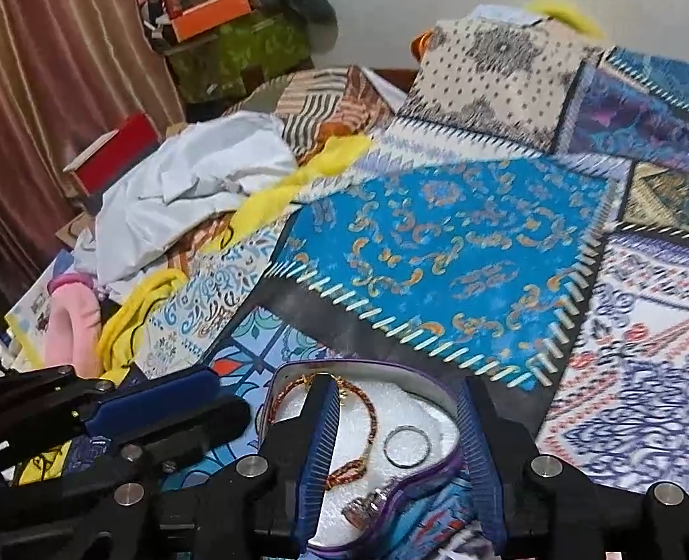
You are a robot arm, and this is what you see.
### From where the camera stands, is the heart-shaped tray at x=440, y=471 or the point at x=493, y=257 closer? Reply in plain English.
The heart-shaped tray at x=440, y=471 is closest.

### between the patchwork bedspread at x=447, y=246 and the small silver charm at x=366, y=508 which is further from camera
Reply in plain English.
I'd go with the patchwork bedspread.

### How much more distant from the viewpoint is the point at x=134, y=100 than the point at x=553, y=298, in mm? Reply in plain English.
About 1254 mm.

### Under 410 mm from the camera, the point at x=300, y=155?
no

### What's the camera depth reading for the point at x=163, y=35, in mm? Reply in plain English.
1304 mm or so.

